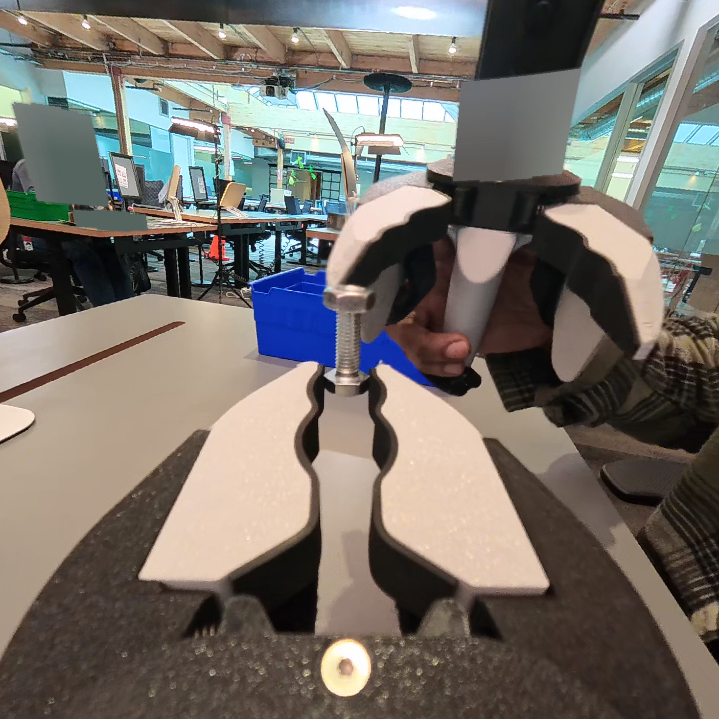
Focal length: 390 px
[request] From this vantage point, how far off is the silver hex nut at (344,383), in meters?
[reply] The silver hex nut at (344,383) sits about 0.124m away.
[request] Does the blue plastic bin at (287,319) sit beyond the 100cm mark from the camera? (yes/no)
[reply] No
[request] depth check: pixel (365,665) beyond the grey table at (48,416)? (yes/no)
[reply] No
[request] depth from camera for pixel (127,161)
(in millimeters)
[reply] Depth: 3242mm.
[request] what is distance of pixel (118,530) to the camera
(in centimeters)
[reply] 6.6cm or so.
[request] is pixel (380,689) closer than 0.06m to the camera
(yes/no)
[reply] Yes
